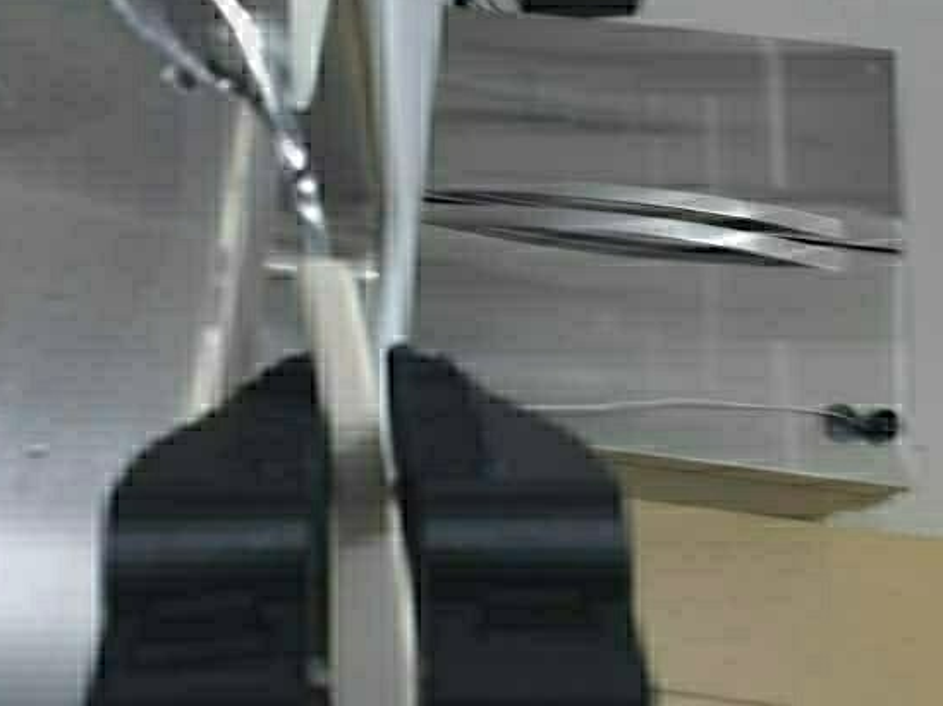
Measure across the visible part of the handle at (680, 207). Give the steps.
Physical size ≈ 61.8 cm
Edges: (462, 187), (840, 222)
Size in the image = √((840 - 462)² + (222 - 187)²) = 380 px
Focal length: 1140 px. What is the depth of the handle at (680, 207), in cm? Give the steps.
Distance = focal length × physical size / size in the image = 1140 × 61.8 / 380 = 185.4 cm
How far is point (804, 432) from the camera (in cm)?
177.6
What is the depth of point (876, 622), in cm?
195.0
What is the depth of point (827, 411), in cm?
177.9
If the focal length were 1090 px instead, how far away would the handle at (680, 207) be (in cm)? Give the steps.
Distance = focal length × physical size / size in the image = 1090 × 61.8 / 380 = 177.3 cm
